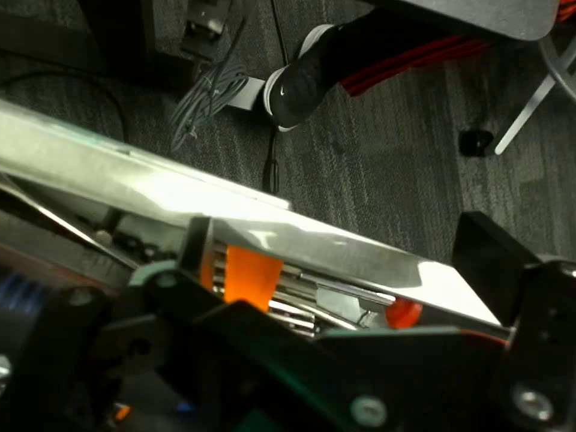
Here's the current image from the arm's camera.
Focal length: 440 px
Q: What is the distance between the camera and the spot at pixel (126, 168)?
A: 165 millimeters
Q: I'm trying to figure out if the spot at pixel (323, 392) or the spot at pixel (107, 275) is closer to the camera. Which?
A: The spot at pixel (323, 392)
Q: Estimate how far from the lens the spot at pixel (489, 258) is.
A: 139 millimeters
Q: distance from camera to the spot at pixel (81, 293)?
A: 101 millimeters
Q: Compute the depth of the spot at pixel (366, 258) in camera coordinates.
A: 205 millimeters
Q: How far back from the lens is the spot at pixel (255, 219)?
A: 186 millimeters
